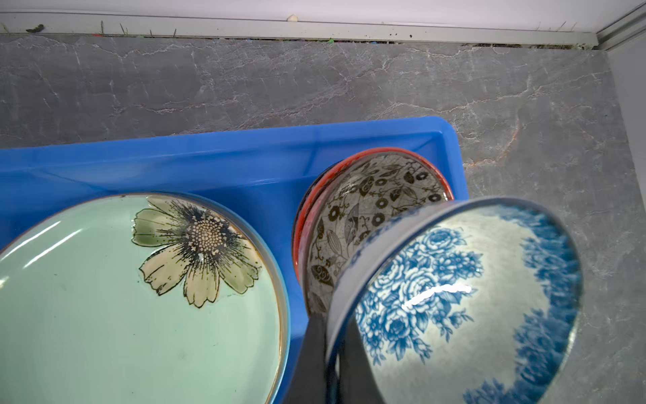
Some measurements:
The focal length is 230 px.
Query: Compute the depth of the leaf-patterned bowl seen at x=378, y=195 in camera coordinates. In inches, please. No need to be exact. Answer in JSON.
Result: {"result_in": 7}
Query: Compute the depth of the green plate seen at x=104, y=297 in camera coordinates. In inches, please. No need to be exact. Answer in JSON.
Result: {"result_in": 7}
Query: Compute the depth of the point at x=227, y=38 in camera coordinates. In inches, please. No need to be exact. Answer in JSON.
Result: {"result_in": 10}
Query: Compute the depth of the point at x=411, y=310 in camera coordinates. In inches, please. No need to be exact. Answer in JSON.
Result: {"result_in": 5}
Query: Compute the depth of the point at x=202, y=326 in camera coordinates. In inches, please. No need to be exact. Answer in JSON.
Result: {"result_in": 7}
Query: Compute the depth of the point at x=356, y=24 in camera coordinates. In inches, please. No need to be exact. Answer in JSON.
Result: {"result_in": 12}
